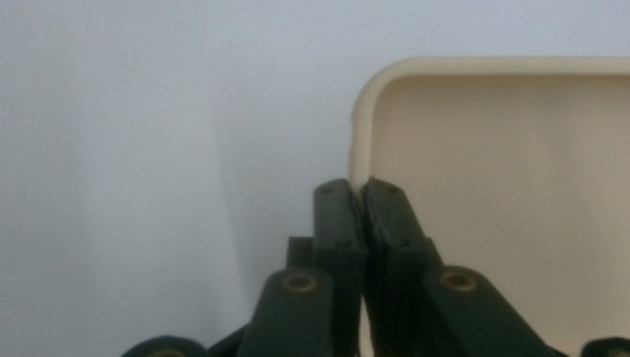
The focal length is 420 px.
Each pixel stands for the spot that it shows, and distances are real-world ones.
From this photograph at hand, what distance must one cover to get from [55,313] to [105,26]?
4.05 inches

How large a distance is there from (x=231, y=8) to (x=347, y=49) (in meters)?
0.052

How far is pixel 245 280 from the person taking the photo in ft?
0.495

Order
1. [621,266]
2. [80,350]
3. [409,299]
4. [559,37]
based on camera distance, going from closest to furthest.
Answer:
[409,299], [621,266], [80,350], [559,37]

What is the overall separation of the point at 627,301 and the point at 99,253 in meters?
0.154

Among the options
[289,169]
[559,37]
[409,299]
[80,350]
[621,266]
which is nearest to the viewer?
[409,299]

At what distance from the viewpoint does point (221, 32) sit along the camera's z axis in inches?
6.75

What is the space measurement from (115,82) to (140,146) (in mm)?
26

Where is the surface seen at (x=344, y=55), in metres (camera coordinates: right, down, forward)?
(0.013, -0.054, 0.186)

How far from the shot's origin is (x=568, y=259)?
0.101 m

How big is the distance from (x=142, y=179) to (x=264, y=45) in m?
0.073

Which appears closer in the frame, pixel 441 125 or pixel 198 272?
pixel 441 125

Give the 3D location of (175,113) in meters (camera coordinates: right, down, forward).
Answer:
(-0.052, -0.024, 0.158)

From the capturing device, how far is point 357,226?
82 millimetres

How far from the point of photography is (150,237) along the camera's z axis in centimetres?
14.5

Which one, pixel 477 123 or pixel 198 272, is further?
pixel 198 272

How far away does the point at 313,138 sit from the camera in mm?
172

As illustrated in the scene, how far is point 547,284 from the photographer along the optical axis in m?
0.104

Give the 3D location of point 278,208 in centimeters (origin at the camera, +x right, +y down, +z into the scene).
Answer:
(-1.4, 1.1, 16.1)

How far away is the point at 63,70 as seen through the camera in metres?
0.150

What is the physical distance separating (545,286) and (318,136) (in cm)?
9.9

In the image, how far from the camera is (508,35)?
0.220 m

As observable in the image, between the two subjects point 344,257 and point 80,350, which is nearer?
point 344,257
